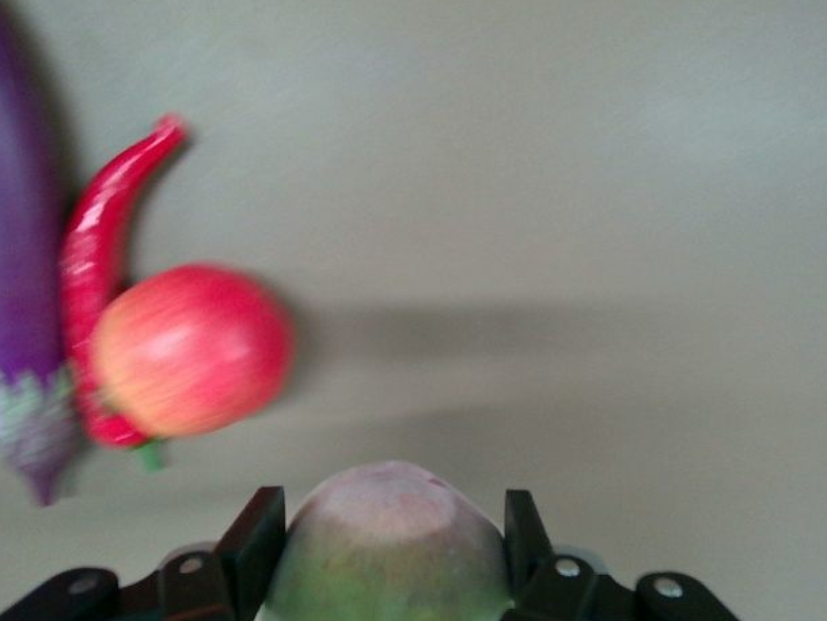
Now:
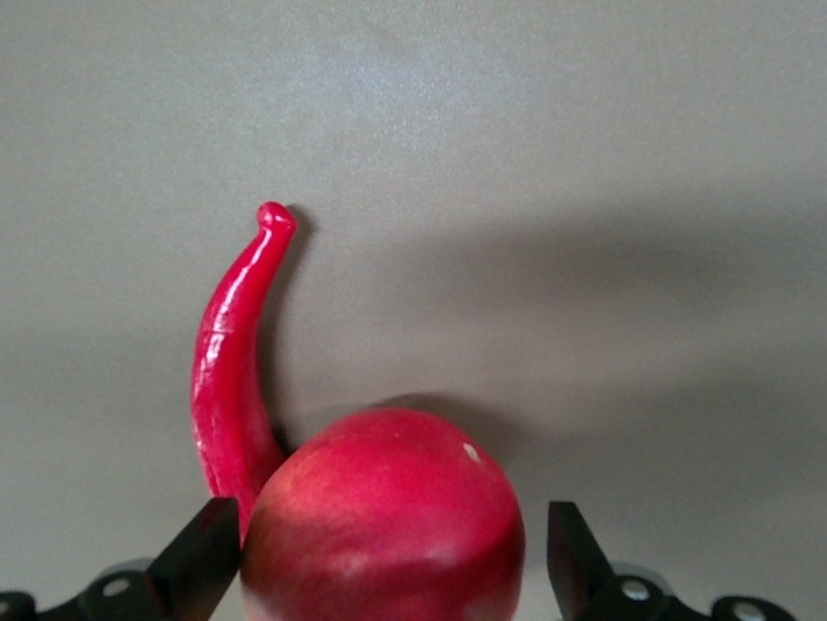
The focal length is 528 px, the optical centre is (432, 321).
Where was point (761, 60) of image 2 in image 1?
[456, 119]
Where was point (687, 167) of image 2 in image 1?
[415, 165]
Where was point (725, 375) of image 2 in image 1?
[422, 288]
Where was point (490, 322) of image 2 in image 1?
[291, 232]
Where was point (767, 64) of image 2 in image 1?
[459, 122]
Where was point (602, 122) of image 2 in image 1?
[373, 128]
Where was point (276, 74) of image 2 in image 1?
[177, 40]
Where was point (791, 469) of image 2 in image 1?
[451, 349]
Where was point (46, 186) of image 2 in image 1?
out of view
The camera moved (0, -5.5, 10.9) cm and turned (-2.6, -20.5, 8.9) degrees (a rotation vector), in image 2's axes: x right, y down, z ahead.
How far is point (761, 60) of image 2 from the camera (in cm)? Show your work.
In image 1: (456, 119)
Lens distortion: small
Without the rotation = (456, 119) rotated by (2.6, 20.5, -8.9) degrees = (621, 58)
Parallax in x = 621 - 761 = -140 px
Pixels from centre = 621 - 432 = 189 px
Depth = (focal length · move right - pixels from centre · move ahead) / parallax = (528 · 0 - 189 · 10.9) / (-140) = (0 - 2060.1) / (-140) = -2060.1 / (-140) = 14.7 cm
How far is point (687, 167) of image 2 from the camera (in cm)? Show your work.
In image 1: (415, 165)
Lens distortion: small
Without the rotation = (415, 165) rotated by (2.6, 20.5, -8.9) degrees = (582, 120)
Parallax in x = 582 - 687 = -105 px
Pixels from centre = 582 - 432 = 150 px
Depth = (focal length · move right - pixels from centre · move ahead) / parallax = (528 · 0 - 150 · 10.9) / (-105) = (0 - 1635) / (-105) = -1635 / (-105) = 15.6 cm
